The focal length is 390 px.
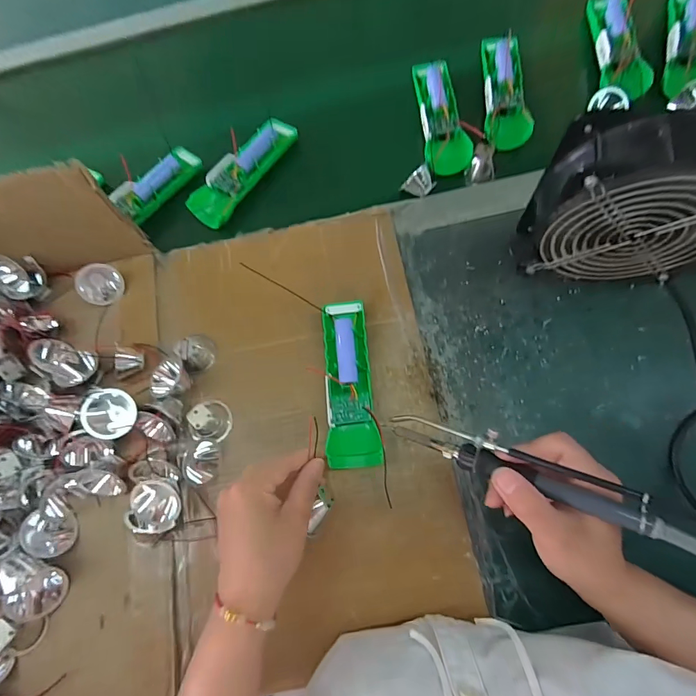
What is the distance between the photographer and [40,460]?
13.96 inches

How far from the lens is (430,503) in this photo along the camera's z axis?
34.4 cm

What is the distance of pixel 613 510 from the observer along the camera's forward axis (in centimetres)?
23.2

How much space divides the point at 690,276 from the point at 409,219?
0.269 m

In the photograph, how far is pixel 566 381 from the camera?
1.206ft

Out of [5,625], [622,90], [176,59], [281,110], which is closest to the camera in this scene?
[5,625]

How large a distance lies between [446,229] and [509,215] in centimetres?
6.6

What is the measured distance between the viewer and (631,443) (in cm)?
34.7

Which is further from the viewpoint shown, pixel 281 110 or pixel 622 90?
pixel 281 110

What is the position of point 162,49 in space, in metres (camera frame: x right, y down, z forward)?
(-0.305, -0.489, 0.663)

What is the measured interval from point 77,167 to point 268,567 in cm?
36.0

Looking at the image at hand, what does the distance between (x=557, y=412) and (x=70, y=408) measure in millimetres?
442

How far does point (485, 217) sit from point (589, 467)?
0.278 m

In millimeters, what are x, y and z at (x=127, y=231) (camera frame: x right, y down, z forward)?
(-227, -119, 404)

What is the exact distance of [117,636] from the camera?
12.33 inches

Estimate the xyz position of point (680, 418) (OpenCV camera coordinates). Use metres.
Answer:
(0.295, 0.064, 0.348)

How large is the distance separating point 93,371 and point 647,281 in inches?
21.46

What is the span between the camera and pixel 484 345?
389 mm

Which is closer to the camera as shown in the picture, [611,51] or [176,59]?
[611,51]

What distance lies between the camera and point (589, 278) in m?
0.385

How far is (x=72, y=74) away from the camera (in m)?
0.630

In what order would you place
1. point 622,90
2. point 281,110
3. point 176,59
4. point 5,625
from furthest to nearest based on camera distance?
point 281,110
point 176,59
point 622,90
point 5,625

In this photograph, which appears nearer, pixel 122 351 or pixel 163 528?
pixel 163 528
